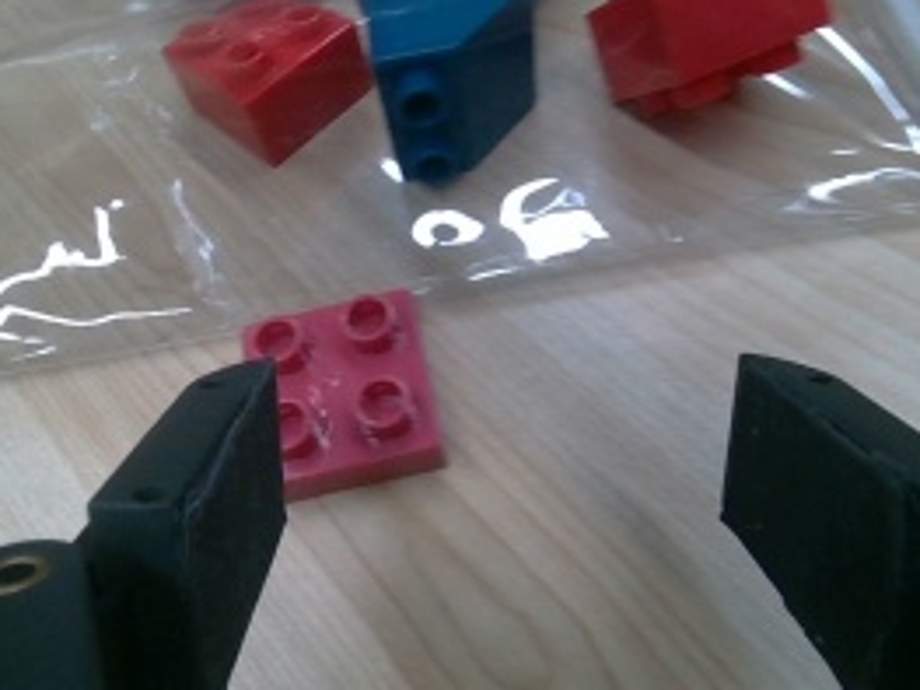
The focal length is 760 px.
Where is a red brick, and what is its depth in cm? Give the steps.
Position in the image: (348, 394)
Edge pixels: (325, 310), (364, 481)
Size in pixels = √((364 − 325)² + (481 − 310)²) = 175 px
Physical size ≈ 3.1 cm
Depth = focal length × physical size / size in pixels = 760 × 3.1 / 175 = 13.5 cm
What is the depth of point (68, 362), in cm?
15.0
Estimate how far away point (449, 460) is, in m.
0.130
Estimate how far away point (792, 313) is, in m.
0.134
